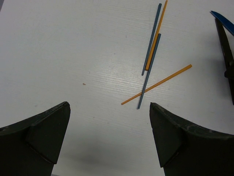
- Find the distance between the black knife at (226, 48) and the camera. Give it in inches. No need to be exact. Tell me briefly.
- From the viewpoint of this photo, the black knife at (226, 48) is 13 inches away.
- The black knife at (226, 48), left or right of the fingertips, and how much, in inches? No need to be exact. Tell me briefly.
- Measured left/right from the fingertips, the black knife at (226, 48) sits 11 inches right.
